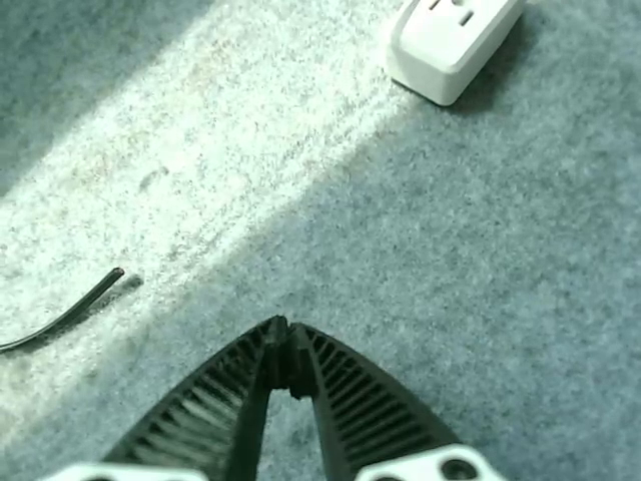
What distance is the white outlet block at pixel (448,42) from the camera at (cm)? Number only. 14.3
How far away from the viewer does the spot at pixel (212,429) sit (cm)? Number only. 8.4
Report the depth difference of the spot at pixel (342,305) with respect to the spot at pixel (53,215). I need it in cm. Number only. -2.9
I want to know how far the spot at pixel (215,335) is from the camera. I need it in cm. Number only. 15.6
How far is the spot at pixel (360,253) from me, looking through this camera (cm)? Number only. 15.4
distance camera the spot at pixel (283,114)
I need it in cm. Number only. 17.2
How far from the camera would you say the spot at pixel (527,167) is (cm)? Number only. 15.1
